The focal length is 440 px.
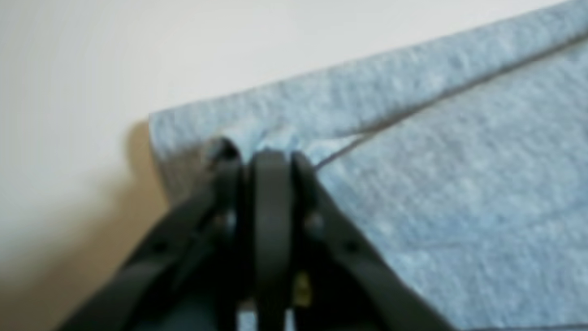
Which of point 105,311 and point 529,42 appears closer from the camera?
point 105,311

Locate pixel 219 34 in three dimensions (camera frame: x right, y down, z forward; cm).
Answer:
(-2.8, -4.8, 16.7)

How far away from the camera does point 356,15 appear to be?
0.527 ft

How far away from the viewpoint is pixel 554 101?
0.500 feet

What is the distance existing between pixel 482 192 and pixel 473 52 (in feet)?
0.15

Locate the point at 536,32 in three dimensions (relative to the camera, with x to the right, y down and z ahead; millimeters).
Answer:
(78, -43, 154)

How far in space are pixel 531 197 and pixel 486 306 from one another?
0.134 feet

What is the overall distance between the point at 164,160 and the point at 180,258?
92mm

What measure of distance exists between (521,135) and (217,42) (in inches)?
4.34

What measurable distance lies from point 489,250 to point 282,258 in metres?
0.09

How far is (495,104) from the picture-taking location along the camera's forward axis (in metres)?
0.15

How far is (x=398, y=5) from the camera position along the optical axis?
0.16 metres

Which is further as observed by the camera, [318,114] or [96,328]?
[318,114]

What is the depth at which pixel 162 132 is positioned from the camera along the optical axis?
0.548 ft

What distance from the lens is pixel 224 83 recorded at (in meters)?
0.17

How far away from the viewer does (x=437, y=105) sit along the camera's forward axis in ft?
0.51

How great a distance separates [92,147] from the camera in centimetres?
17.5

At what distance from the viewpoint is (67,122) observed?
6.91 inches

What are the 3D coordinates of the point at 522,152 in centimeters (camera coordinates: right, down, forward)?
(7.4, -0.4, 15.0)
